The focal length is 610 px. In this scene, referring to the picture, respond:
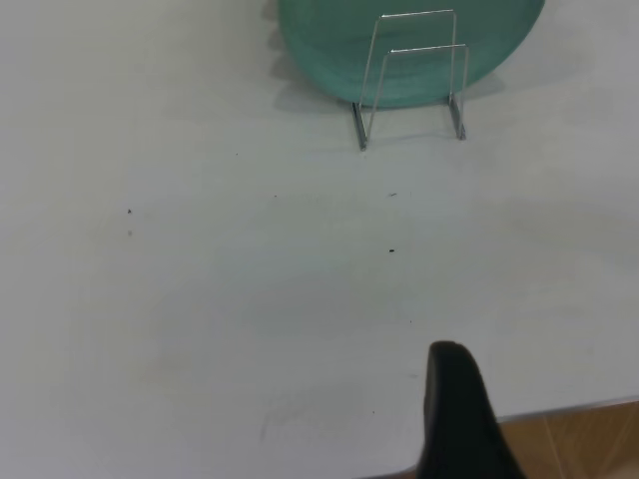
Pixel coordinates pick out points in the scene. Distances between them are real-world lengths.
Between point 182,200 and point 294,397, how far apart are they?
18.7cm

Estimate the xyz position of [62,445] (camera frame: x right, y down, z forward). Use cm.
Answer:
(-17.8, 13.4, 41.7)

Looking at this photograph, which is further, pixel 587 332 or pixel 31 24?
pixel 31 24

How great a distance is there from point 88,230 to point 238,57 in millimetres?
208

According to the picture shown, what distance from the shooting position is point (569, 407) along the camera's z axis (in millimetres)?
420

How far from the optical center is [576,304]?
1.484 ft

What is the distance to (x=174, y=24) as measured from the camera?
0.584 m

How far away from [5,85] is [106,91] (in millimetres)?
93

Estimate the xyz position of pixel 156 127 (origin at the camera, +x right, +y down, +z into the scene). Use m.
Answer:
(-0.147, -0.104, 0.531)

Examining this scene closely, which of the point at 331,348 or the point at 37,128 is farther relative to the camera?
the point at 37,128

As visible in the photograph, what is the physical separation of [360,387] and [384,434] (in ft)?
0.115

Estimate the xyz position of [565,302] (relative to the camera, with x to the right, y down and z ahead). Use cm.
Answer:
(17.6, 4.1, 45.3)

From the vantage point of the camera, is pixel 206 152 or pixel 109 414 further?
pixel 206 152

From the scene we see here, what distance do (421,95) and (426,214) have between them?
103mm

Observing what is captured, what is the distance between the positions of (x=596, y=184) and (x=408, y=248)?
0.164m

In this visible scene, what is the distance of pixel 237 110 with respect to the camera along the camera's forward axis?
538mm

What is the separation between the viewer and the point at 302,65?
468mm

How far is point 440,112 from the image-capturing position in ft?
1.744

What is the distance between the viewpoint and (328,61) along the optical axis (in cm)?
47.0

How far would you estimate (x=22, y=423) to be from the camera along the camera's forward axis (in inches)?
16.68

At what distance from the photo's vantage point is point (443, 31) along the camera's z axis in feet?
1.553
